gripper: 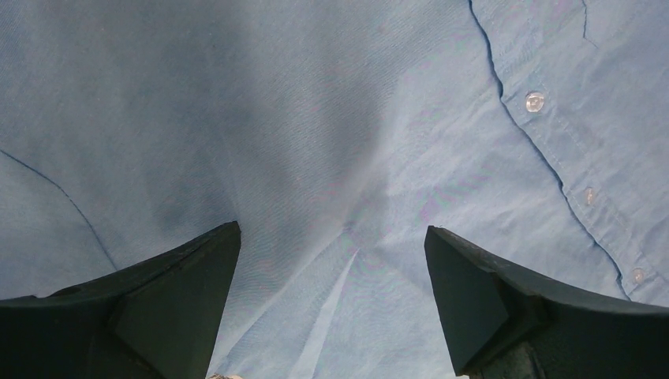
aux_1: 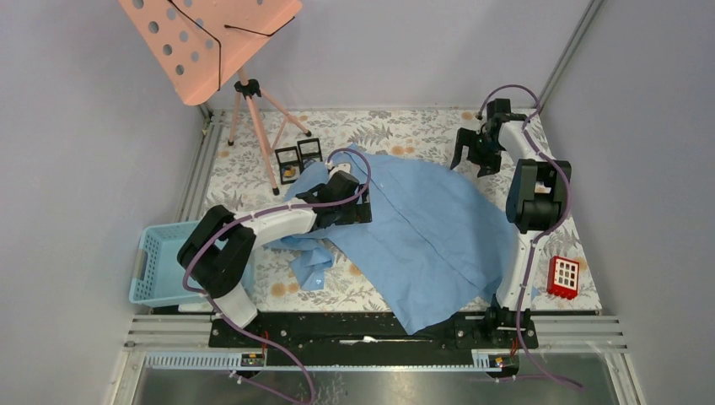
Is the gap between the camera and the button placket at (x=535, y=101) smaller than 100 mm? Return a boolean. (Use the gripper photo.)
False
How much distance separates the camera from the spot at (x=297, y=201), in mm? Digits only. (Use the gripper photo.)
178
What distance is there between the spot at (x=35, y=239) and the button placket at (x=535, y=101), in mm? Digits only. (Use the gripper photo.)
271
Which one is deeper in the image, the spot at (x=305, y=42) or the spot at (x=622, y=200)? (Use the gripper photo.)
spot at (x=622, y=200)
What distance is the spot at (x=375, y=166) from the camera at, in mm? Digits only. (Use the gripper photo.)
185
